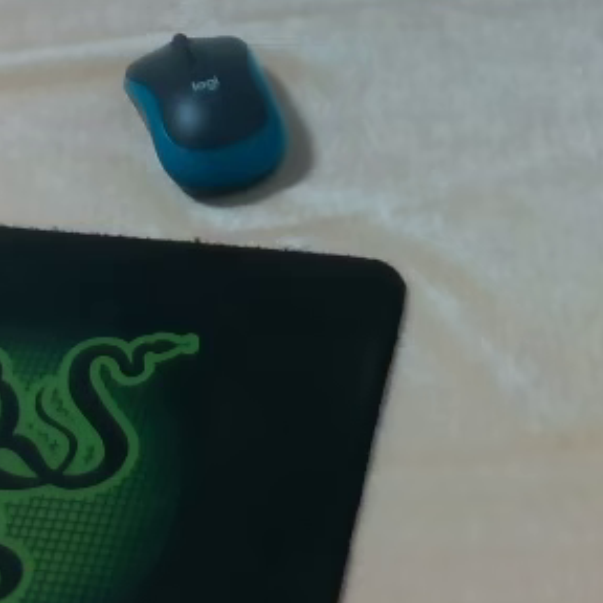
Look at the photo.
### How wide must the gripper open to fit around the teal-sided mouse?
Somewhere near 0.052 m.

